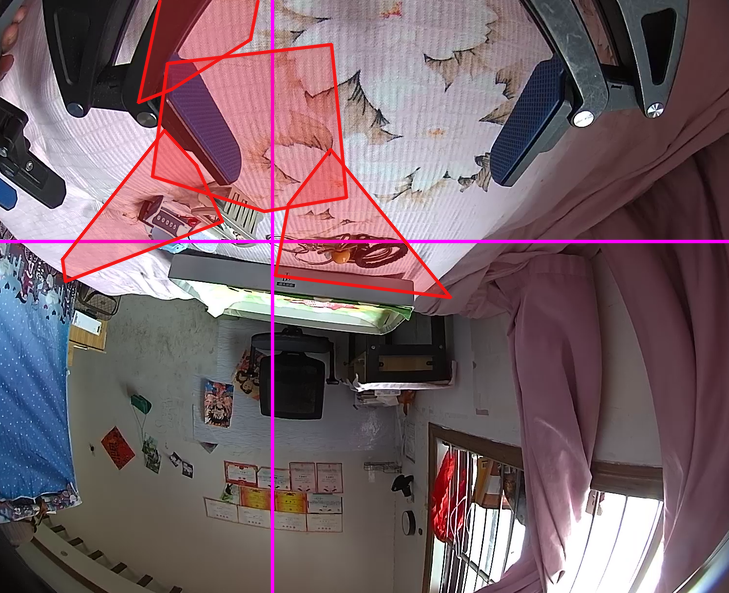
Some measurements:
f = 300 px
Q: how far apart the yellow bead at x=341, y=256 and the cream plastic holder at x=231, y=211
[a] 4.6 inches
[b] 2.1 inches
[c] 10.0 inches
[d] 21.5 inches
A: [a] 4.6 inches
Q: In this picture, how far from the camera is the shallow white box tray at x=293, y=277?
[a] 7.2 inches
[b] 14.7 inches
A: [b] 14.7 inches
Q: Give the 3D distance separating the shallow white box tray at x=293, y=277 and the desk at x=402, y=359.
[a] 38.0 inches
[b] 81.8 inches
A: [a] 38.0 inches
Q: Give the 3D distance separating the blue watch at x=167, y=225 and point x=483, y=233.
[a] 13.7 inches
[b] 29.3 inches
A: [a] 13.7 inches
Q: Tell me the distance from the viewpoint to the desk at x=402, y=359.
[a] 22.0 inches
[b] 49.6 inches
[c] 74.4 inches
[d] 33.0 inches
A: [b] 49.6 inches
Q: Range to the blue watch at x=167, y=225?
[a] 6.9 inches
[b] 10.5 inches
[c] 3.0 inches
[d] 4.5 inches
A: [b] 10.5 inches
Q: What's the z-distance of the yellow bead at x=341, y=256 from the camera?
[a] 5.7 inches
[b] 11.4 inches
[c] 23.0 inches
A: [b] 11.4 inches
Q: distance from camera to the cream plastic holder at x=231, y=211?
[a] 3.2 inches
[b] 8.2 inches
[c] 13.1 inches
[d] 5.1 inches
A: [b] 8.2 inches
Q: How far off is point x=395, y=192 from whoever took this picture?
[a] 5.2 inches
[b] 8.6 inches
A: [b] 8.6 inches
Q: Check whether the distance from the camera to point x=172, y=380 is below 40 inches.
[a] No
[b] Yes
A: [a] No
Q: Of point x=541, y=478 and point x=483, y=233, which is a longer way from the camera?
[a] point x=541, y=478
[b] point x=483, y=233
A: [a] point x=541, y=478
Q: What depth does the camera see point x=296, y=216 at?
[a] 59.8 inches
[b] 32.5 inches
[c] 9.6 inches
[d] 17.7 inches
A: [c] 9.6 inches
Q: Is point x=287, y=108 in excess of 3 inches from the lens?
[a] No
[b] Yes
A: [b] Yes
